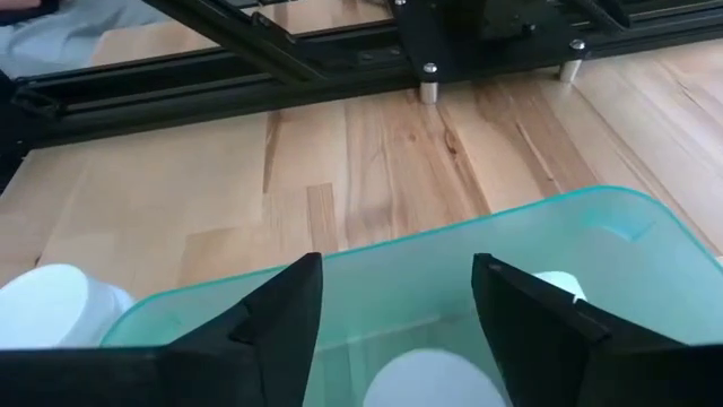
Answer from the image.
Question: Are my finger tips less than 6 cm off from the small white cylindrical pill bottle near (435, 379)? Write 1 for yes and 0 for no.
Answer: 1

